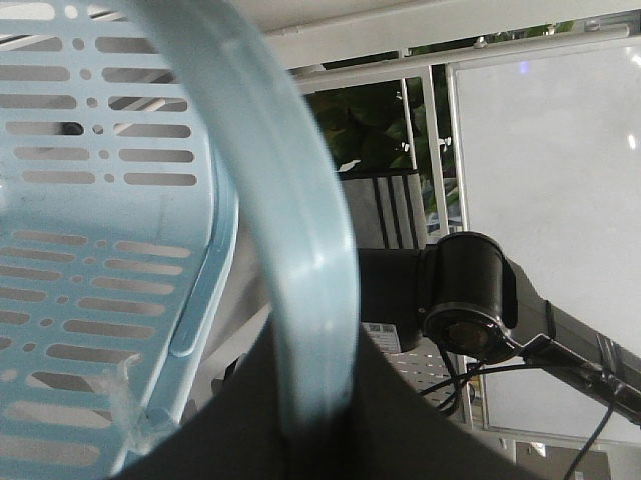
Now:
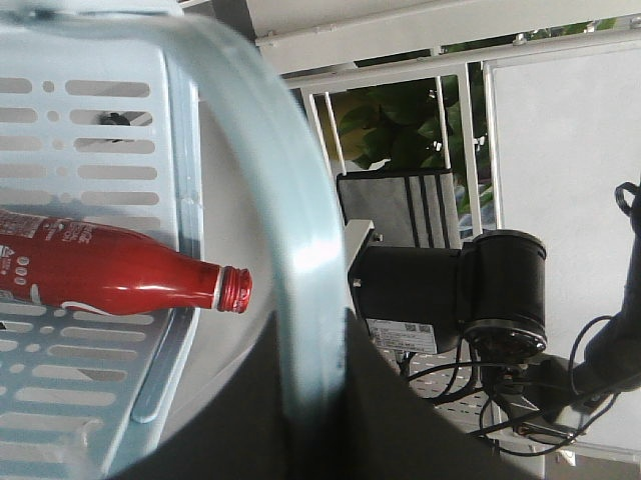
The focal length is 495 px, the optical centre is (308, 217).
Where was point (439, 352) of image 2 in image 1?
[403, 351]
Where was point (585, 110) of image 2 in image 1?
[544, 111]
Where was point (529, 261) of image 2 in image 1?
[486, 259]
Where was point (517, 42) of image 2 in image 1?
[478, 45]
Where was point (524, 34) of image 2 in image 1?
[485, 37]
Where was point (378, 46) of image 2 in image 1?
[344, 48]
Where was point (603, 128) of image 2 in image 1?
[562, 128]
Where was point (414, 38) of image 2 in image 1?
[380, 40]
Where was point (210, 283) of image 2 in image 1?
moved
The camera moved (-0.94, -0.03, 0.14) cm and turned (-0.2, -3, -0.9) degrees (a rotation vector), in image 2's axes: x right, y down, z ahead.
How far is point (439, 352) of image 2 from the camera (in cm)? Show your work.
Match in image 1: (403, 351)
Lens distortion: small
Corrected for the turn = (403, 351) rotated by (0.2, 3, 0.9) degrees = (428, 352)
Parallax in x = 428 - 439 = -11 px
Pixels from centre = 428 - 308 = 120 px
Depth = (focal length × move right - pixels from centre × move ahead) / parallax = (495 × (-0.94) - 120 × 0.14) / (-11) = (-465.3 - 16.8) / (-11) = -482.1 / (-11) = 43.8 cm
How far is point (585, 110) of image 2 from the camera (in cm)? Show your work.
Match in image 1: (544, 111)
Lens distortion: small
Corrected for the turn = (544, 111) rotated by (0.2, 3, 0.9) degrees = (579, 110)
Parallax in x = 579 - 585 = -6 px, too small to triangulate
Depth ≈ 96.8 cm
